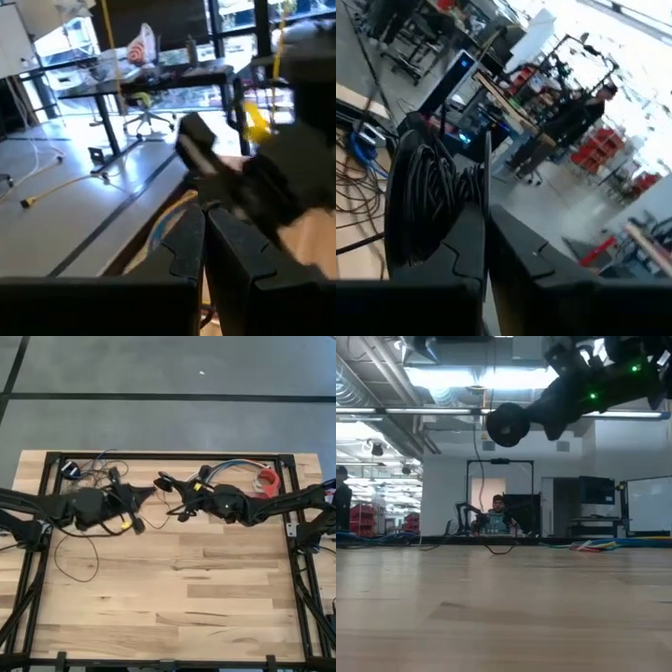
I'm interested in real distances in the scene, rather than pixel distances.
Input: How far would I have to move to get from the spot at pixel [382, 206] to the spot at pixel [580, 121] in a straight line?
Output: ~3.55 m
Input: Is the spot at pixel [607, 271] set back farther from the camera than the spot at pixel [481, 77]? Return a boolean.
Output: false
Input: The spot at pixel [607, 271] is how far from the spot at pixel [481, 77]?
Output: ~2.39 m
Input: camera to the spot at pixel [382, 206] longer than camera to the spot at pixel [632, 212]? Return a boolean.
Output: false
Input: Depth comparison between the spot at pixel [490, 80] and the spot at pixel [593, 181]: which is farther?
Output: the spot at pixel [593, 181]
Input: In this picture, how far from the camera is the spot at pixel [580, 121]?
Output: ~3.77 m
